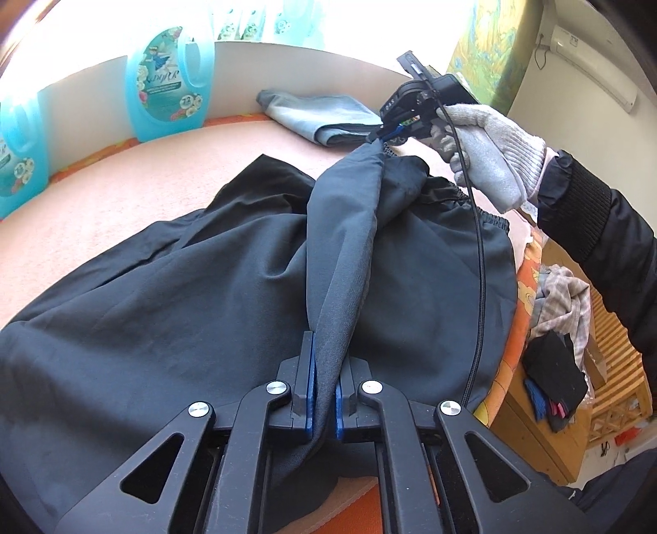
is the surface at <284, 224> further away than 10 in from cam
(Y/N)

N

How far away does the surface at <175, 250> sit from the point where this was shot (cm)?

15.7 cm

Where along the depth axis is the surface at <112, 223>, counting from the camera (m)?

0.186 m

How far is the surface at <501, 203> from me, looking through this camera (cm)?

20.9 cm

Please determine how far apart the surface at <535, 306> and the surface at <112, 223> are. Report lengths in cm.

97.8 cm

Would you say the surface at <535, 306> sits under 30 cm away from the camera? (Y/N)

N

